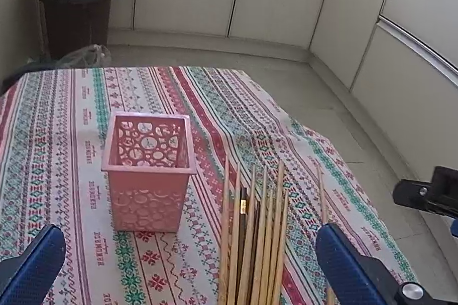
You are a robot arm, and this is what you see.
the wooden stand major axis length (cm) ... Not in this picture
longest side of the pink perforated square basket (cm) ... 12
dark bin pixel ... 77,19
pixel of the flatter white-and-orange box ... Flatter white-and-orange box not visible
